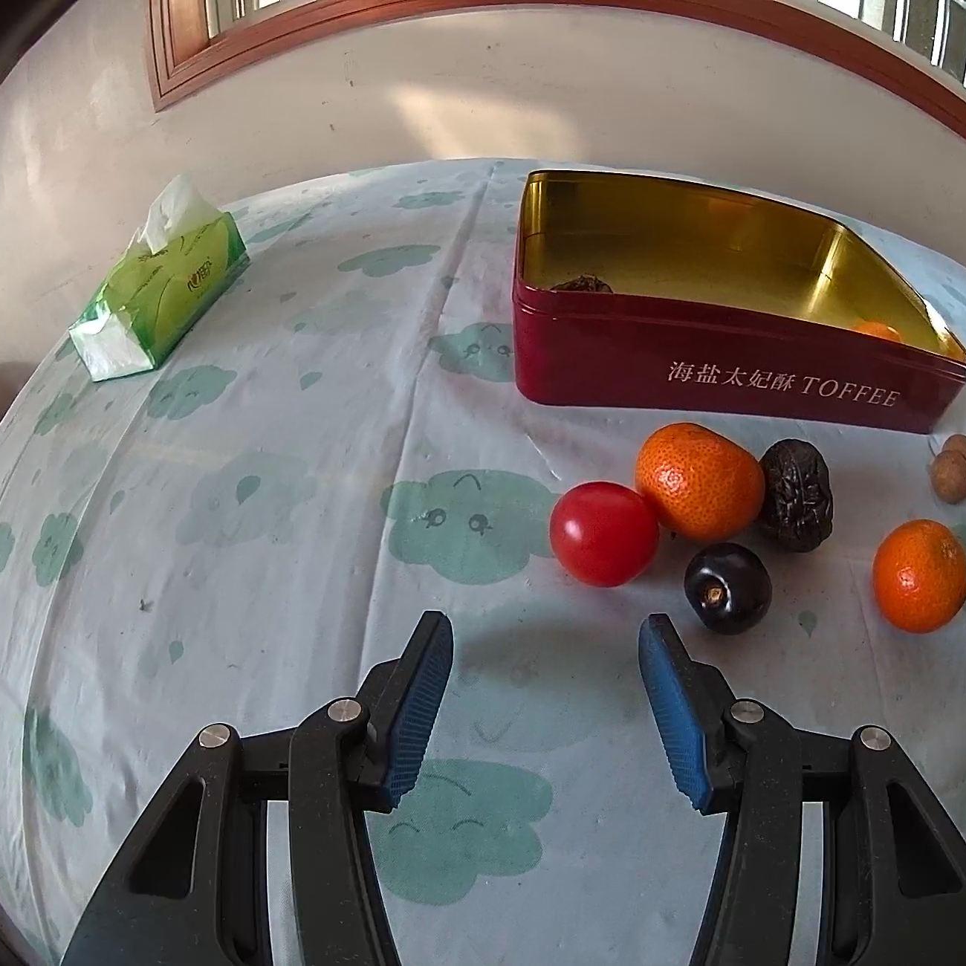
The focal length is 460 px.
The red tomato sits 0.121 meters from the camera.
The span of the red tomato from edge to edge is 0.031 meters.
distance from the green tissue pack at (188, 253) to the dark brown wrinkled fruit at (799, 501) is roughly 0.382 meters
